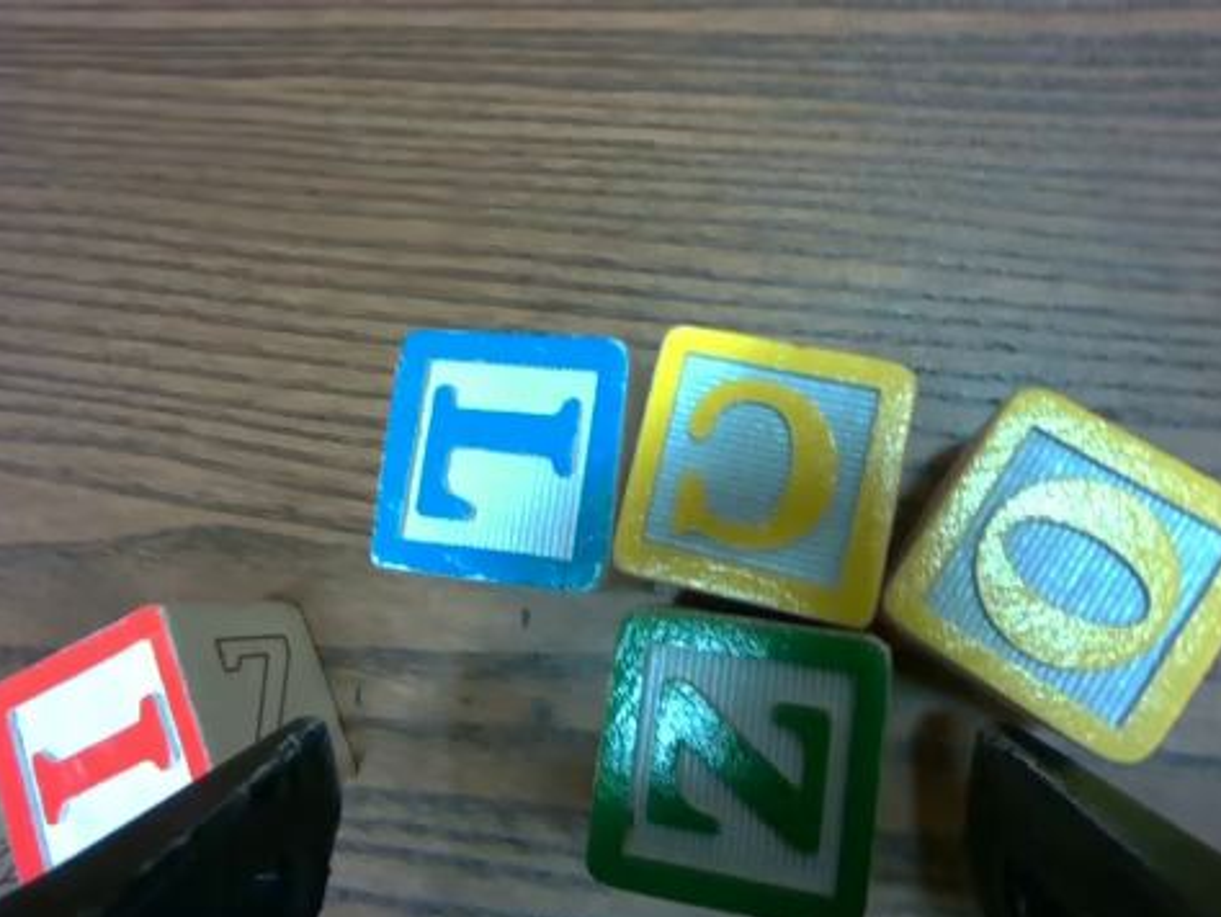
Question: How wide do my fingers need to spread to hold the blue block at 508,400?
Answer: 2.9 centimeters

Question: How far into the scene is the small wooden block at 1085,565, counting from the camera?
Answer: 8.6 centimeters

